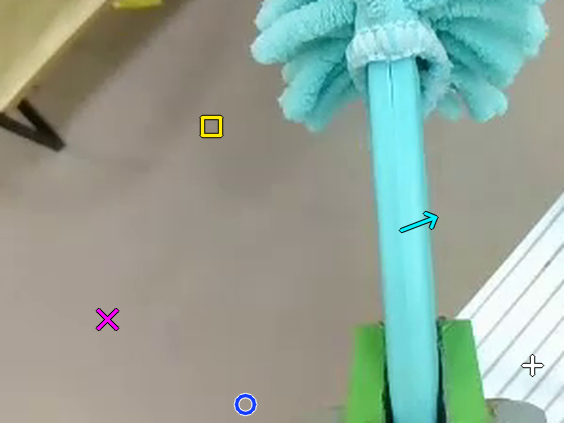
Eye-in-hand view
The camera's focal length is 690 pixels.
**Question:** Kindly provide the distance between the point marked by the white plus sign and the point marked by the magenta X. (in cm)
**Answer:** 49.7

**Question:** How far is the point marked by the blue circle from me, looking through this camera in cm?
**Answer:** 65.1

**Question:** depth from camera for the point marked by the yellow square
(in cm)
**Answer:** 66.5

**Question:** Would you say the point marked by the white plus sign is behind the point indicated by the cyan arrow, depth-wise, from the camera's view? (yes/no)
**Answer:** Yes.

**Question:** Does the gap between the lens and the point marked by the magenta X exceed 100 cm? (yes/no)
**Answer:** No.

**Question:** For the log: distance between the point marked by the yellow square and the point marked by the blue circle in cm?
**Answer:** 27.1

